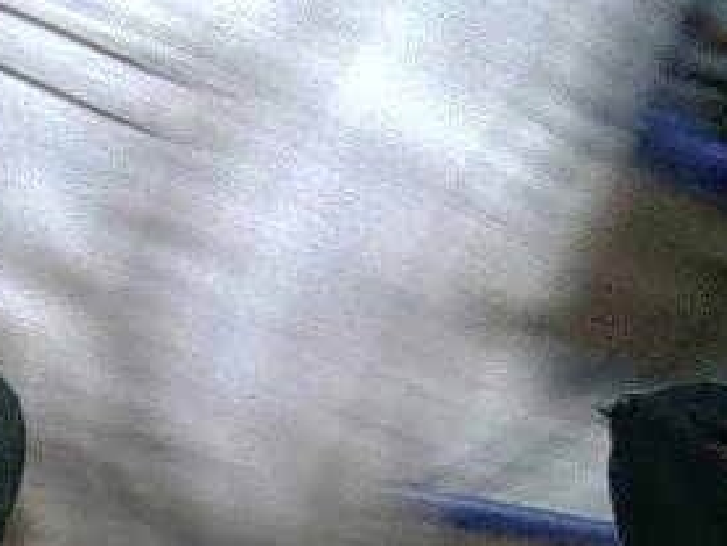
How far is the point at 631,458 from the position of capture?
99mm

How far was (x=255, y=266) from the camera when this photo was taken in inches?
4.05

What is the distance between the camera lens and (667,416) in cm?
9.5

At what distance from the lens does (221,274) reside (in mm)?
103

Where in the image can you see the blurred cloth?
[240, 234]

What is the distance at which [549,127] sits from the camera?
0.112m

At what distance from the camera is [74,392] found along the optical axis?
110mm

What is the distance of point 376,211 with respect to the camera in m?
0.105

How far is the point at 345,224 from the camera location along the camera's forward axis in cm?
10.4
